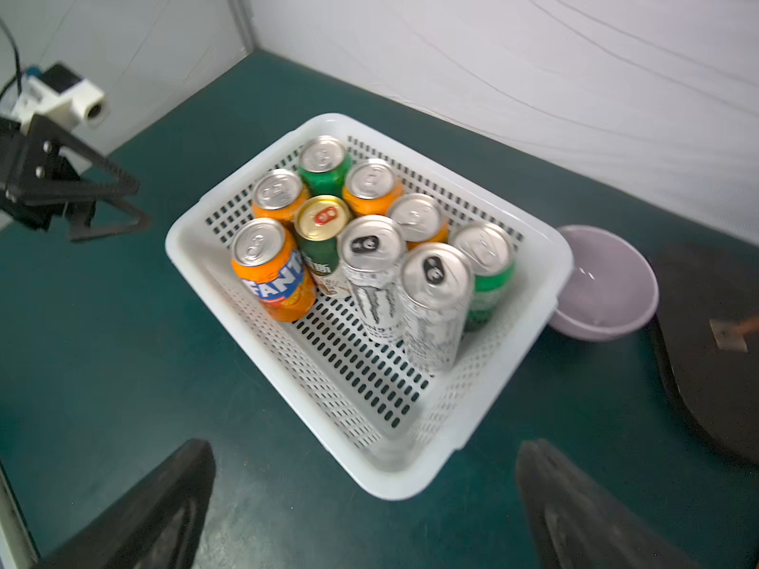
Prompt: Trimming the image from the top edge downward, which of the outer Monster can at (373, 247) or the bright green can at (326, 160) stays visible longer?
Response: the outer Monster can

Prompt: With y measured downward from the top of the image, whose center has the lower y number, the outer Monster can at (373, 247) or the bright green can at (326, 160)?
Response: the bright green can

